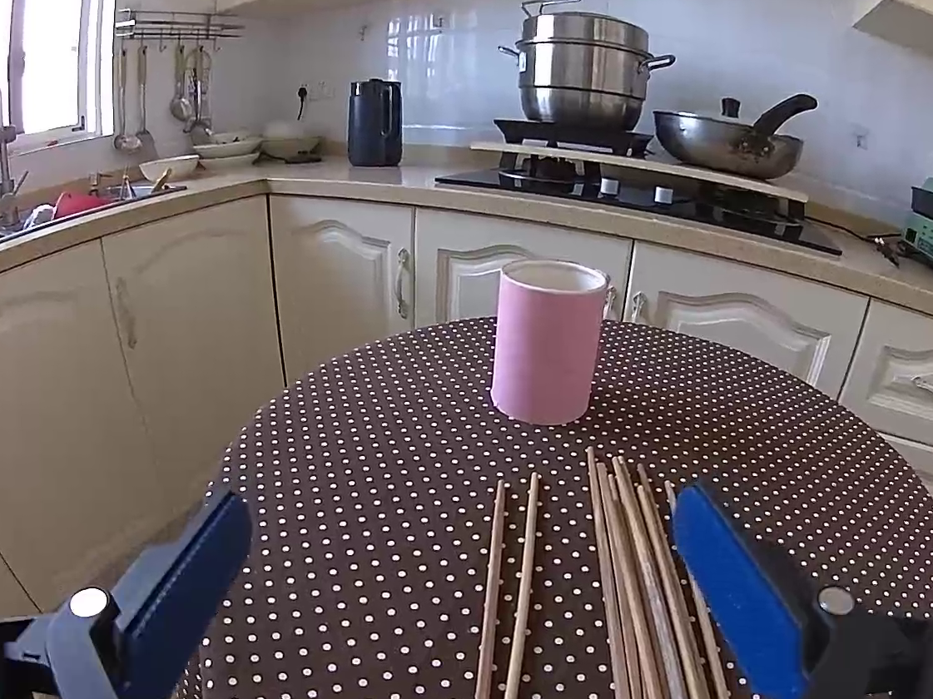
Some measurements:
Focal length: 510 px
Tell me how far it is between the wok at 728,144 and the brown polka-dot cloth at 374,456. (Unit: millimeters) Approx. 800 millimeters.
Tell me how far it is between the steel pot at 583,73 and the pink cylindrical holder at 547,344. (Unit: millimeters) Approx. 751 millimeters.
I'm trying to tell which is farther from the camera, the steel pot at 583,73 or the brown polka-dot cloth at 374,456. The steel pot.
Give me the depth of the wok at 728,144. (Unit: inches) Approx. 30.1 inches.
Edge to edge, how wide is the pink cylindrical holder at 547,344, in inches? Approx. 3.1 inches.
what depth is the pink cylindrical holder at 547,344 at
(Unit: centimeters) Approx. 36.4 centimeters.
